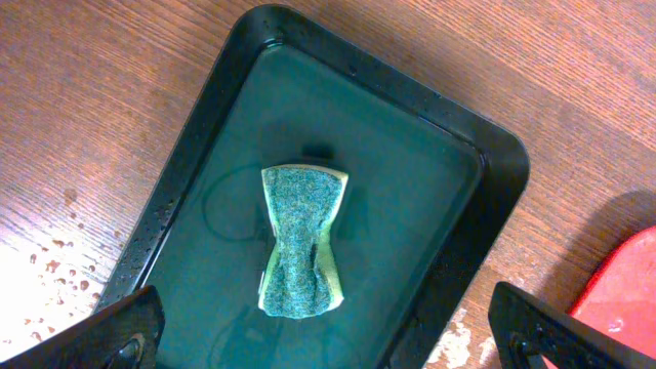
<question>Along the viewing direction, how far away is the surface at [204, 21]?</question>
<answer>8.7 inches</answer>
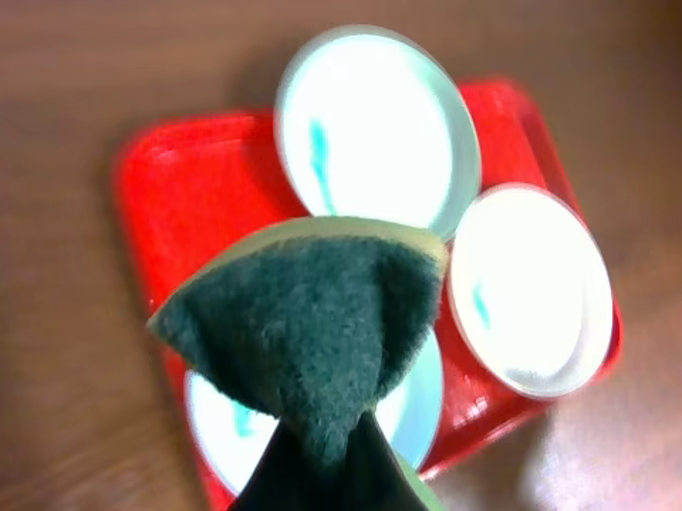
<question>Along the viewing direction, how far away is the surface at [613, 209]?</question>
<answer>20.8 inches</answer>
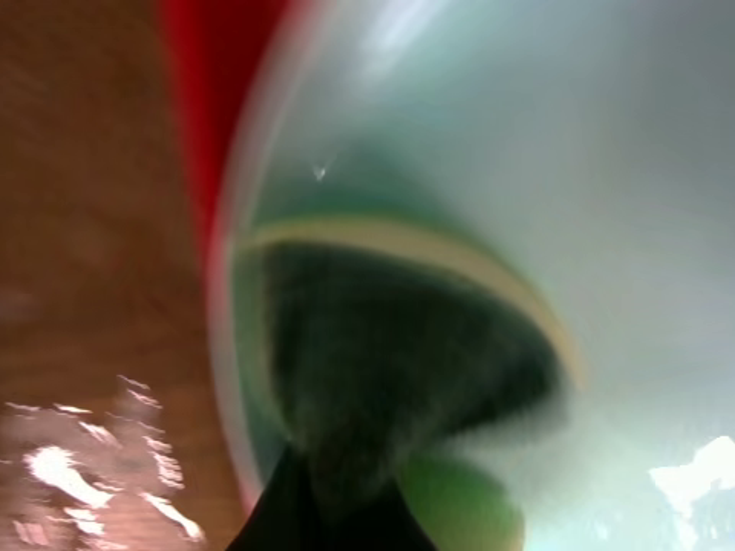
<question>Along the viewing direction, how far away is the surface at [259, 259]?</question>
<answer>4.0 inches</answer>
